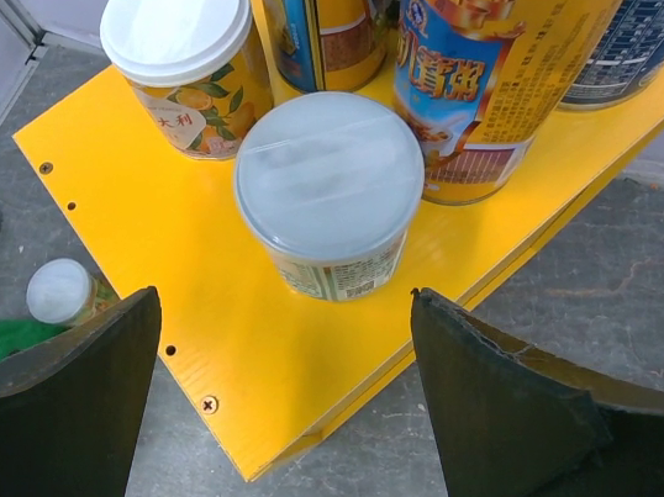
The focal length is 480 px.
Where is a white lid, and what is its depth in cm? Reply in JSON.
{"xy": [330, 167], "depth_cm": 17.0}
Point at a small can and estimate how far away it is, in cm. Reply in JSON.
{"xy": [327, 1], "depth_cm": 20.2}
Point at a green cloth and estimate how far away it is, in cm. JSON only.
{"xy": [0, 339], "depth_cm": 56.9}
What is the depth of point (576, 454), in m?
0.063
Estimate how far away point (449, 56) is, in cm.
14.6
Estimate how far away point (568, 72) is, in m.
0.149
